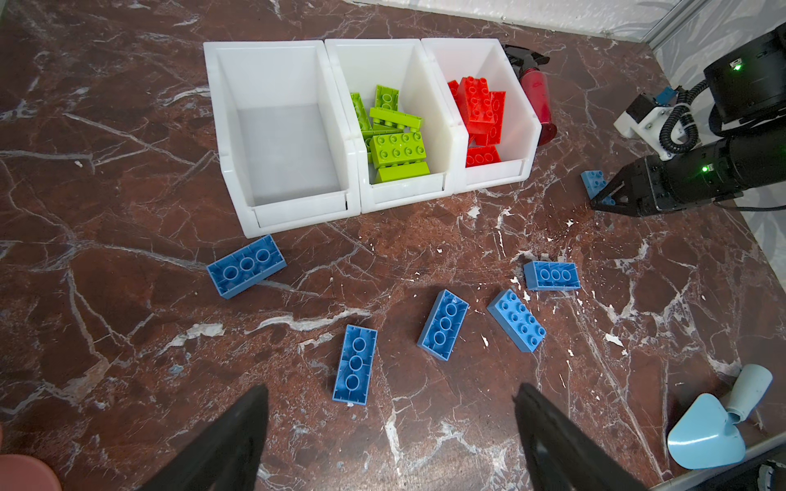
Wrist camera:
> Compare the blue lego near (350, 391) and the blue studded plastic brick near (249, 264): which one is closer to the gripper's fingertips?
1) the blue lego
2) the blue studded plastic brick
1
> are my fingertips right of the lime green lego near (397, 149)?
1) No
2) Yes
1
> Which way in the image should the gripper move, vertically, to back off from the lime green lego near (397, 149)? Pick up or down.
1) up
2) down
2
